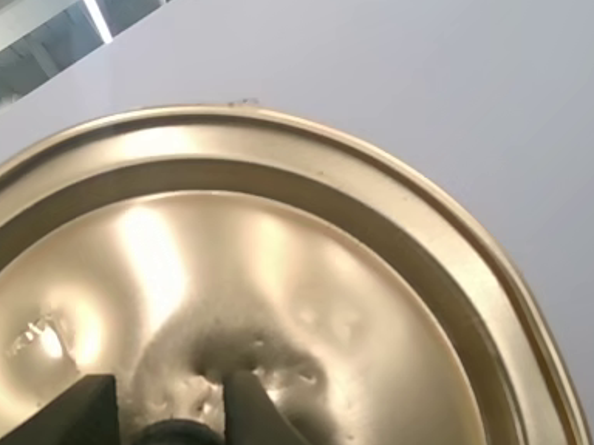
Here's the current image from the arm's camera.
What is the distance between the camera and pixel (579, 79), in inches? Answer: Pixel (579, 79) sits about 14.2 in away.
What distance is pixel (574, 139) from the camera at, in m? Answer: 0.348 m.
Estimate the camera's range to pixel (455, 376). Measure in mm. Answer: Looks like 144 mm.
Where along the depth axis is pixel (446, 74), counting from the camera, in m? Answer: Roughly 0.361 m.
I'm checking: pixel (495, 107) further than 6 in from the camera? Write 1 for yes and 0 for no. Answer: 1
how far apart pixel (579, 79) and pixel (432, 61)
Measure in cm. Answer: That's roughly 8.2 cm.
